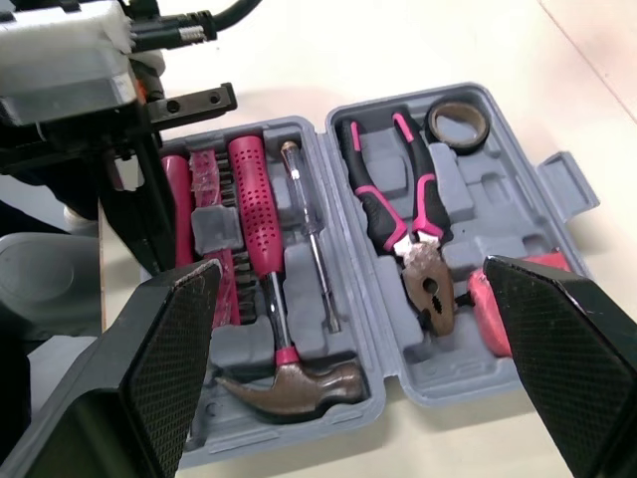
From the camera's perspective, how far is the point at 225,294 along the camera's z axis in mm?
221

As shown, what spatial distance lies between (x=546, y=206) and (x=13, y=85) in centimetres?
25.2

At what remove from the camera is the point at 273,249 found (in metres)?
0.230

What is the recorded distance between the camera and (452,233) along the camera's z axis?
0.768 ft

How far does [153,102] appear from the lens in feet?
0.620

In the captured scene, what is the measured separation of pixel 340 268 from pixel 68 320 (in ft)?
0.857

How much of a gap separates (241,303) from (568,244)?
0.189m

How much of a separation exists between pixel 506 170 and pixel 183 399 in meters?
0.242

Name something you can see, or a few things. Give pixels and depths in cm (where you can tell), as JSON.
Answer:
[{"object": "hammer", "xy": [261, 220], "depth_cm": 23.8}, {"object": "pliers", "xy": [418, 259], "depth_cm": 22.3}, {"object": "open tool case", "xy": [508, 213], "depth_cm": 23.9}, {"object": "tape roll", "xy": [438, 128], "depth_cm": 27.0}, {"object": "clear-handled screwdriver", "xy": [304, 194]}]

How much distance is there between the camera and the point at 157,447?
0.064 m

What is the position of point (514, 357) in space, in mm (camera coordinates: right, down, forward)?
(44, 27, 91)

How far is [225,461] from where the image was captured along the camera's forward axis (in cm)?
19.1

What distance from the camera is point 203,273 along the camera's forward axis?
0.301ft

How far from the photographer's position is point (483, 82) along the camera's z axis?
296 mm

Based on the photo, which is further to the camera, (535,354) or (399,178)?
(399,178)

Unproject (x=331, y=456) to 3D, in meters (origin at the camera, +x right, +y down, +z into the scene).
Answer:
(0.004, 0.107, 0.191)

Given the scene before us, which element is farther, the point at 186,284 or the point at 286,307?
the point at 286,307

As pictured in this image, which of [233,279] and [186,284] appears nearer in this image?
[186,284]
